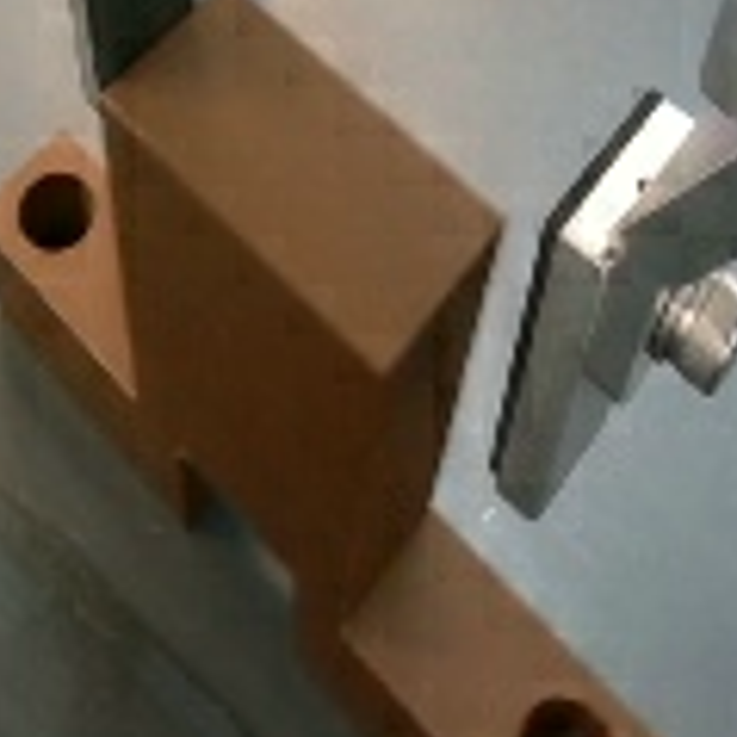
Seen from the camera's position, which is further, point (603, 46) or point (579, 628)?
point (603, 46)

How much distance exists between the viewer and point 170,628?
223 mm

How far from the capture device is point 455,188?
152mm

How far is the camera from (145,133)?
0.496 feet

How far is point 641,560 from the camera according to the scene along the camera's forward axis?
24.3 centimetres

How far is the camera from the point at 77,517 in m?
0.23

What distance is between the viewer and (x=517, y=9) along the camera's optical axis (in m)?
0.32

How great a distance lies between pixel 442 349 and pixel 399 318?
16 mm

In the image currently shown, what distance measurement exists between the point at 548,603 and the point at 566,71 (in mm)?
136

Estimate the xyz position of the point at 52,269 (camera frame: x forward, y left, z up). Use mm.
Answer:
(225, 75, 18)

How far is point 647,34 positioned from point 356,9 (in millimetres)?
93

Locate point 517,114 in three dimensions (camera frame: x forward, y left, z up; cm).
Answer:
(30.2, -4.4, 5.7)

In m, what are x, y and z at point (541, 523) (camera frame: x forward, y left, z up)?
(0.244, -0.042, -0.029)

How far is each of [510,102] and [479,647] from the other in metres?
0.15

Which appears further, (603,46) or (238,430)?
(603,46)

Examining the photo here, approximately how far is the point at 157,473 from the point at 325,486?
0.07m

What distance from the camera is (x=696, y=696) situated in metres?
0.23

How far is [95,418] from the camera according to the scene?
0.24m

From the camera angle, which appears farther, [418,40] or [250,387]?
[418,40]

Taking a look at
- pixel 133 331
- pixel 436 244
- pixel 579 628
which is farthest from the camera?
pixel 579 628

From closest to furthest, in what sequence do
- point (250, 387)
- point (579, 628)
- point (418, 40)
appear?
1. point (250, 387)
2. point (579, 628)
3. point (418, 40)

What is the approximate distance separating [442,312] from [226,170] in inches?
1.46

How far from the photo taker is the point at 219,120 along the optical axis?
0.15 meters
